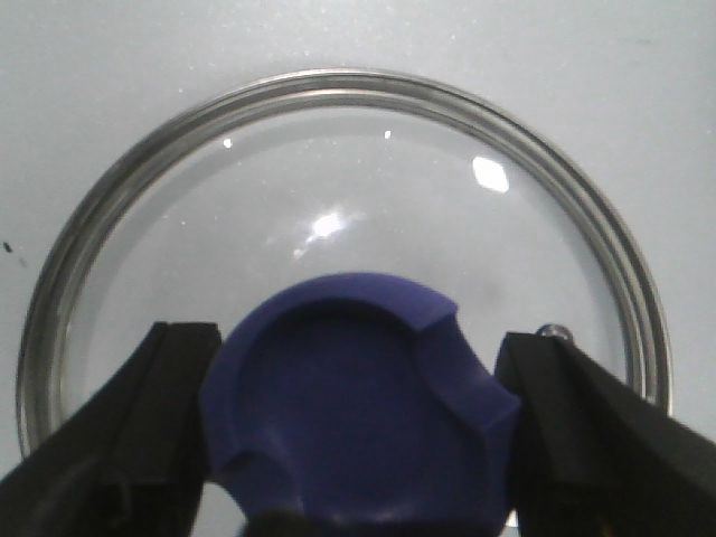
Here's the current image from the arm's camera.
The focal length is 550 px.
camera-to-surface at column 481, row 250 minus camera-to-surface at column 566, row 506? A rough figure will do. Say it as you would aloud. Nine centimetres.
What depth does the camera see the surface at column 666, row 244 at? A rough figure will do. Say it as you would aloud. Seventeen centimetres.
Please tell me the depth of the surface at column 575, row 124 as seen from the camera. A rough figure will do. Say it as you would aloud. Seventeen centimetres.
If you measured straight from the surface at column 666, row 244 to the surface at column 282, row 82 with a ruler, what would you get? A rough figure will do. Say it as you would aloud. Thirteen centimetres.
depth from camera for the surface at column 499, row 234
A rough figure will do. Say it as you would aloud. Seventeen centimetres.
